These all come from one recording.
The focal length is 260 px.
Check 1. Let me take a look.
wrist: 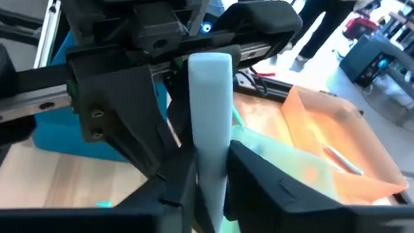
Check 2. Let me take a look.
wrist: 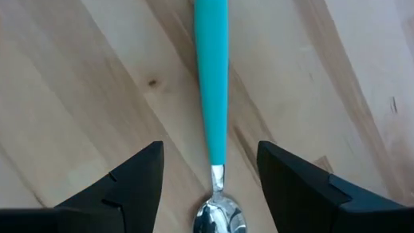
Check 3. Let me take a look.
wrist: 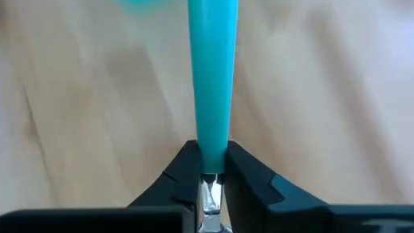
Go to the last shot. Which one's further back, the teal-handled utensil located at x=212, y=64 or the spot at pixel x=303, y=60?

spot at pixel x=303, y=60

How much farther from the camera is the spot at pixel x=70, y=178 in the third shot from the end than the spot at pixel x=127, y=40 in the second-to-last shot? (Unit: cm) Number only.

17.6

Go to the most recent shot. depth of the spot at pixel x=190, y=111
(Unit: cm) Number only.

17.2

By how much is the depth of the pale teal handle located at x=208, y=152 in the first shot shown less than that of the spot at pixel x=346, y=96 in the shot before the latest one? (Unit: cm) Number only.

9.0

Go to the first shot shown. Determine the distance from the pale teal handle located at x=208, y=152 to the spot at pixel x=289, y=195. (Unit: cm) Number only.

3.8

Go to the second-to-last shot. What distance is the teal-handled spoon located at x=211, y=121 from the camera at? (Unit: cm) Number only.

16.1

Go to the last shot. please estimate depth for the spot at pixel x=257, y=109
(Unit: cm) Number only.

17.5

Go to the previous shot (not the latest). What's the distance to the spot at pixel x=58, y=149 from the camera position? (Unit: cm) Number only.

15.9

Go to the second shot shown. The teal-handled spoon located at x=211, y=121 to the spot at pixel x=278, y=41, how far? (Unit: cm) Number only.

6.7

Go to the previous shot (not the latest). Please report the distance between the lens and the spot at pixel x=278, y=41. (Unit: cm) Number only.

17.0

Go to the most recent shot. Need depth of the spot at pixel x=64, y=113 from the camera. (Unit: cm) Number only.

16.7

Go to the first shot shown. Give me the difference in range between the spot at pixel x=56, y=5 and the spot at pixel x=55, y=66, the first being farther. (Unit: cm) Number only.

31.0

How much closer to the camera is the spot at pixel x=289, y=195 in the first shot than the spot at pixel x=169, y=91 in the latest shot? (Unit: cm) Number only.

10.8

